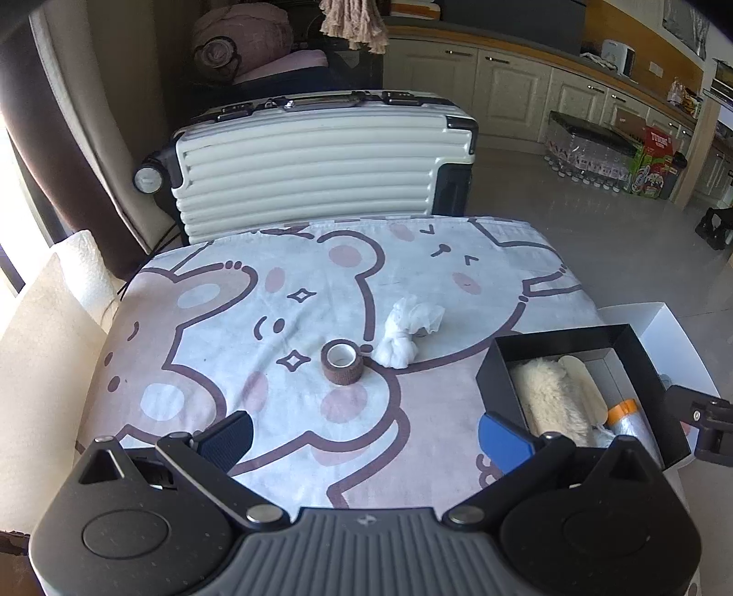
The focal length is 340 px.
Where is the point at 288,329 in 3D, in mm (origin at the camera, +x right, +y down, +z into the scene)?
(-93, -7, 402)

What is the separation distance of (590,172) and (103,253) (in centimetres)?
162.9

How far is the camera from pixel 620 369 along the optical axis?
0.344 meters

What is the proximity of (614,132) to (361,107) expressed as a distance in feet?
4.685

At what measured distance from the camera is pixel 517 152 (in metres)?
1.271

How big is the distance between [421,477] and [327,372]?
14.0cm

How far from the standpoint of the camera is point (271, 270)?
0.471m

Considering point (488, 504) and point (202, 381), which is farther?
point (202, 381)

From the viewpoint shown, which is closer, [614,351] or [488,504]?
[488,504]

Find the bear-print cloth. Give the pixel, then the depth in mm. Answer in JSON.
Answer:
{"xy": [220, 321], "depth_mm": 415}

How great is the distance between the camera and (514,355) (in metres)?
0.331

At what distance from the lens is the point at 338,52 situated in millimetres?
806

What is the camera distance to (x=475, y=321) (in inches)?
16.29

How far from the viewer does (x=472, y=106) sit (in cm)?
111.0

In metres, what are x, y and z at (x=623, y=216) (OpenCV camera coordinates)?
(1.012, -0.470, 1.004)

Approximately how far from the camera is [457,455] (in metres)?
0.308

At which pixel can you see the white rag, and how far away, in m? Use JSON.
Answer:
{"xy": [406, 337], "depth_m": 0.356}

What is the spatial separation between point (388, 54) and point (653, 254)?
118.2cm

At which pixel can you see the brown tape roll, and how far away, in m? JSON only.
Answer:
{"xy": [341, 362], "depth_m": 0.363}

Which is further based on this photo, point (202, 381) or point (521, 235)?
point (521, 235)
